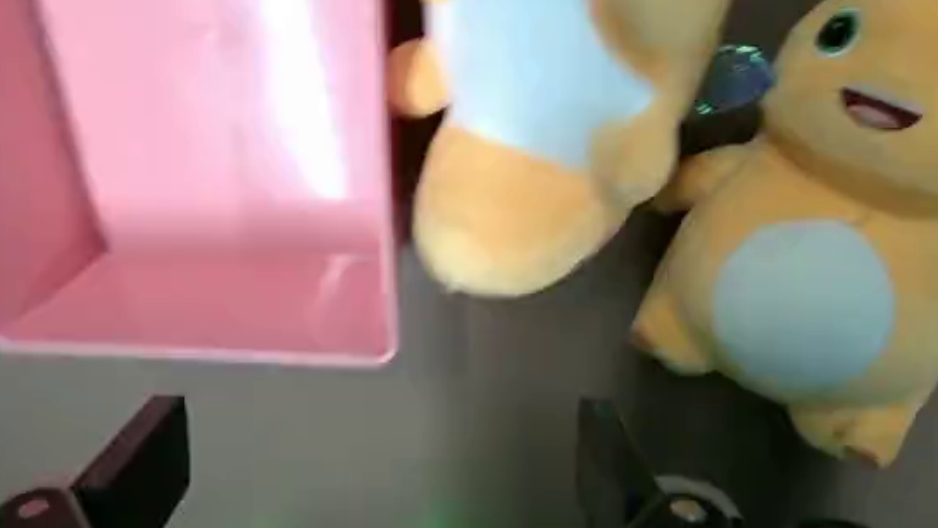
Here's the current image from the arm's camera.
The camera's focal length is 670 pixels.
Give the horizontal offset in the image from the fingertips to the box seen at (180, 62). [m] Left 0.14 metres
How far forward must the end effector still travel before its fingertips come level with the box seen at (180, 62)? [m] ~0.26 metres
